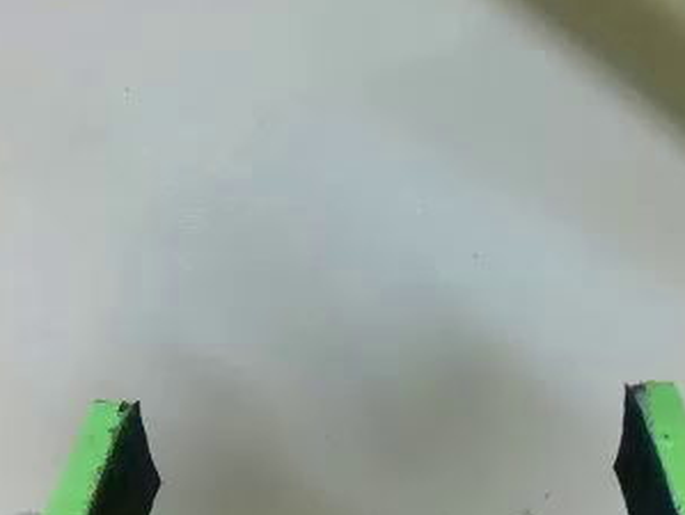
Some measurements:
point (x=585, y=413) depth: 251 millimetres
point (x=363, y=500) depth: 245 millimetres
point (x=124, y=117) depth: 240 millimetres
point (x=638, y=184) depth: 252 millimetres
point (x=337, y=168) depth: 245 millimetres
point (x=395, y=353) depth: 246 millimetres
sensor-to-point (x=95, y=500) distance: 112 millimetres
